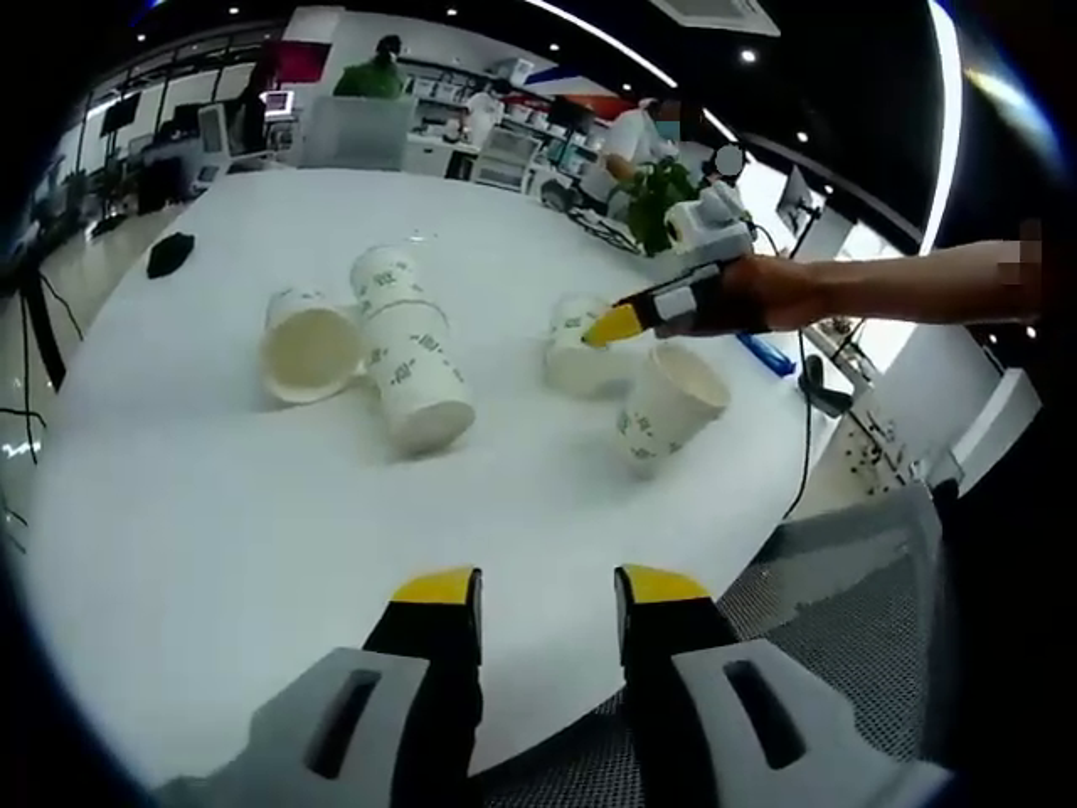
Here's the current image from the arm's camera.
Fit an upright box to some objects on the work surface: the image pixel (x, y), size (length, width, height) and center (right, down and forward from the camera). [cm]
1. white paper cup: [426, 401], [6.1, 4.8, 6.3], [-7.9, 0.1, 22.1] cm

